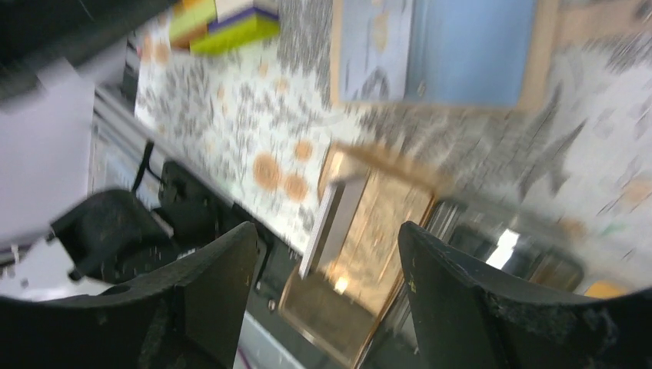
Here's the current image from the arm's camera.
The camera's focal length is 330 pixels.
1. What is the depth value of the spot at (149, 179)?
481mm
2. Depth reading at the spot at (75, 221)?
294mm
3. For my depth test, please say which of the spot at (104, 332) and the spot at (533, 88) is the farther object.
the spot at (533, 88)
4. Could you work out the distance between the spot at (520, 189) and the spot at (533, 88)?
68mm
